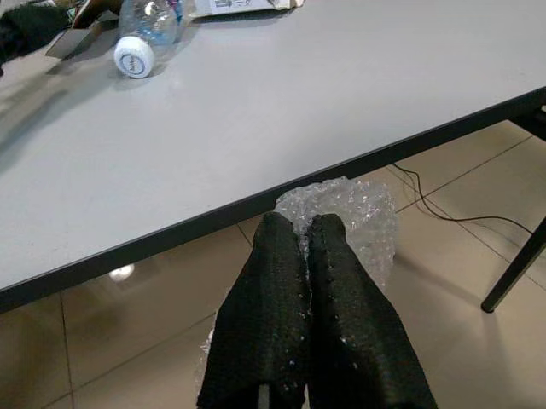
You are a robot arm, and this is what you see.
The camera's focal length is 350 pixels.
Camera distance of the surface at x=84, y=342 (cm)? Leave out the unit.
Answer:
87.0
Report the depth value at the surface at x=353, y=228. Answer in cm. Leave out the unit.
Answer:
11.2
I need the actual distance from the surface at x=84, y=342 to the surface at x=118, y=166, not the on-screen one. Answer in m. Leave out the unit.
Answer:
0.857
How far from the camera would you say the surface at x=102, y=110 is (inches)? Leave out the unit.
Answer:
10.1
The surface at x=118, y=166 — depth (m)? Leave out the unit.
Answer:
0.210
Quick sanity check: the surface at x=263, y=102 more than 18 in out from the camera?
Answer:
no
